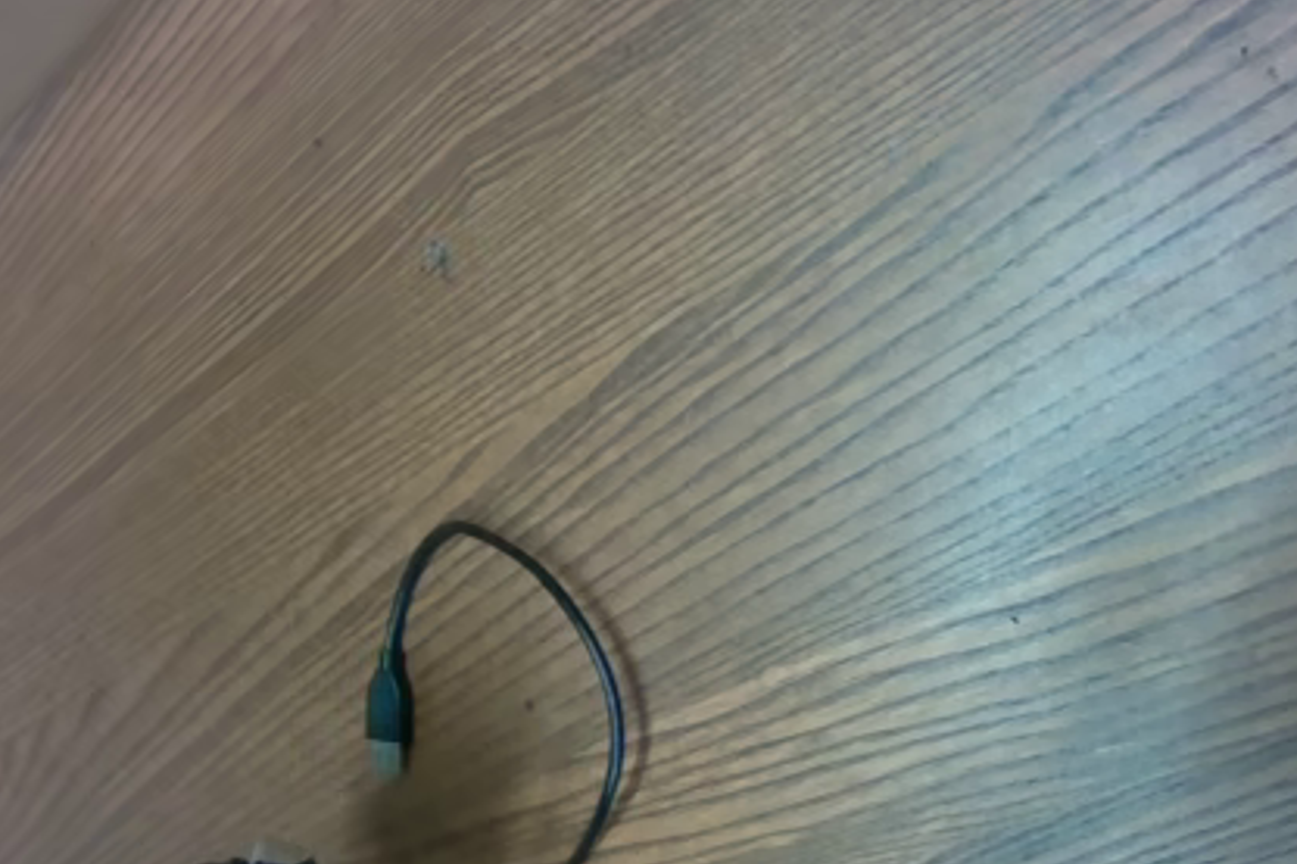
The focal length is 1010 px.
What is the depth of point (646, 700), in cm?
35.7
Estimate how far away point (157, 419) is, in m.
0.45
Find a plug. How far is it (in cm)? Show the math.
Location: (391, 697)
Edges: (388, 653), (388, 778)
Apparent size = 778 - 653 = 125 px
Physical size ≈ 5.1 cm
Distance from the camera = focal length × physical size / apparent size = 1010 × 5.1 / 125 = 41.2 cm
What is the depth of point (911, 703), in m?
0.32
